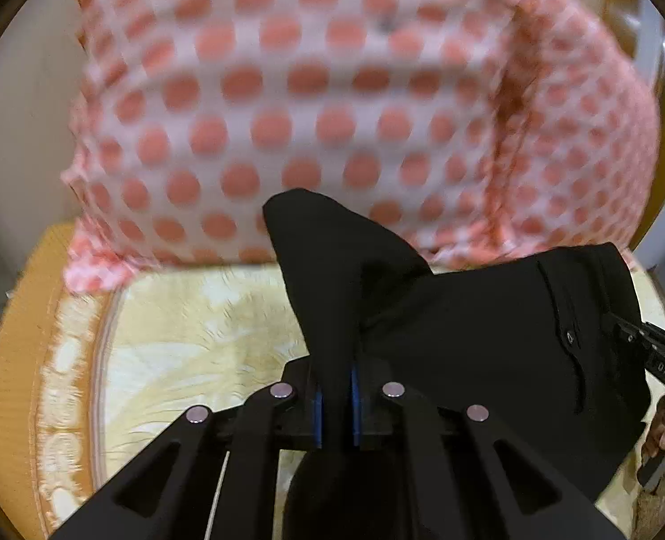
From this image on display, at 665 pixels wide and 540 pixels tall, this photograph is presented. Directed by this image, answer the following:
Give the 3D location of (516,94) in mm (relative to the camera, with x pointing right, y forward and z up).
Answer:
(225, 226, 217)

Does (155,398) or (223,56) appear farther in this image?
(155,398)

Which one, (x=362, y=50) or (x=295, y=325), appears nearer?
(x=362, y=50)

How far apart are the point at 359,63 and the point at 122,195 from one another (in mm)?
202

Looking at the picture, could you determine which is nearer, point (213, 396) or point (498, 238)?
point (213, 396)

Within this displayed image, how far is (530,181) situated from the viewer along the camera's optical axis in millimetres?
254

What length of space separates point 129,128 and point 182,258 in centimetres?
12.2

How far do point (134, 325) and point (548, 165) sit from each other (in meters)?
0.459

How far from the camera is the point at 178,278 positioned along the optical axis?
220 mm

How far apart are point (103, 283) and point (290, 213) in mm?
229

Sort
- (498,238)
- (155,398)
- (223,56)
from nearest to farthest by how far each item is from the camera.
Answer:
(223,56)
(155,398)
(498,238)

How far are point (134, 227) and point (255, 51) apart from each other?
16.6 centimetres

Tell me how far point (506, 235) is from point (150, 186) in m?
0.336

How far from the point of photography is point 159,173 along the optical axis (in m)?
0.161

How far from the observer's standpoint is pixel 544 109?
0.203 m

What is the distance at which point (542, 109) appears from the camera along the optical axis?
205mm

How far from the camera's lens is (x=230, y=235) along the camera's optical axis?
20.5 cm

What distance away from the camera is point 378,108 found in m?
0.168

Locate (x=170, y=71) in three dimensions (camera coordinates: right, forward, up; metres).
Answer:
(-0.111, 0.124, 0.135)

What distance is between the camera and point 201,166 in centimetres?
16.6

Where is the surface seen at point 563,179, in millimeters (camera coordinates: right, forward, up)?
(275, 225, 108)

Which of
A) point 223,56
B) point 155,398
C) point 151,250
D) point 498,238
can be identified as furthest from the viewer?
point 498,238

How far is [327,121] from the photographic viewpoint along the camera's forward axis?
16.7cm
